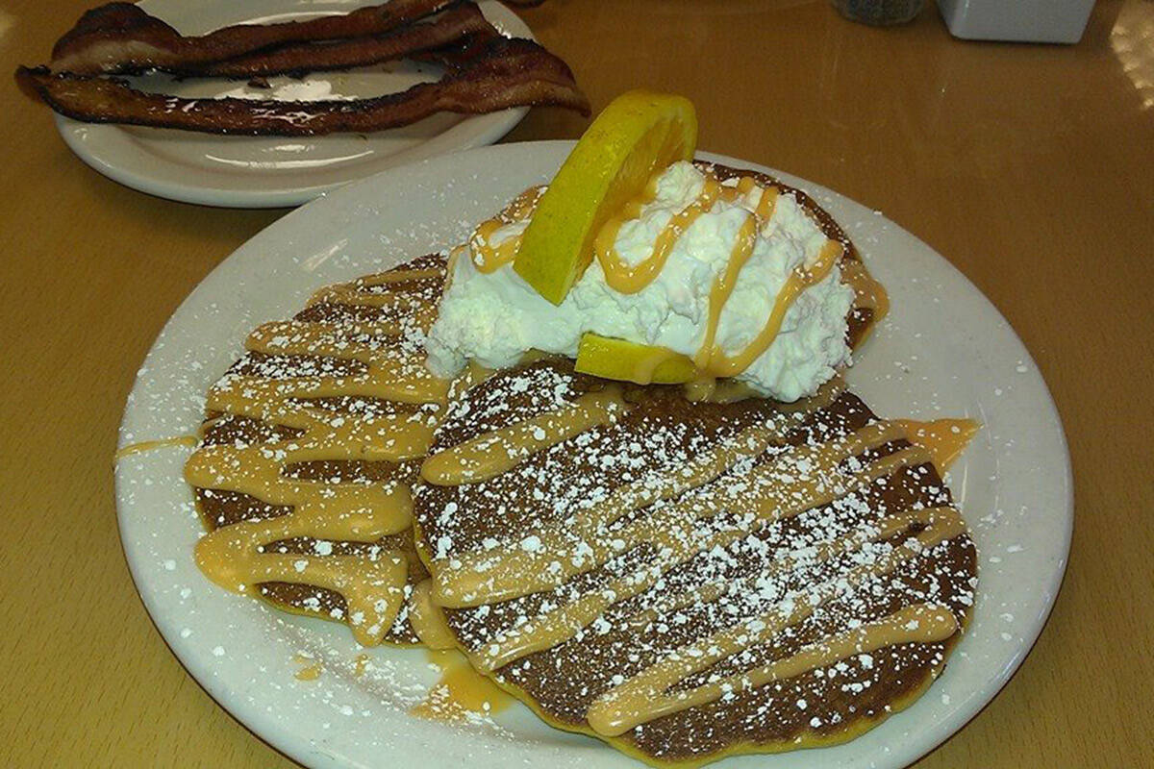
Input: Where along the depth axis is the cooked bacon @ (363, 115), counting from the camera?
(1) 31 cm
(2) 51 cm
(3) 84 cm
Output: (2)
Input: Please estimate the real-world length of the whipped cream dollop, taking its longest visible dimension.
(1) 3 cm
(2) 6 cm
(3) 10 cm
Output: (3)
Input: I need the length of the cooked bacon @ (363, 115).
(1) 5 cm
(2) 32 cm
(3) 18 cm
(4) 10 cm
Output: (3)
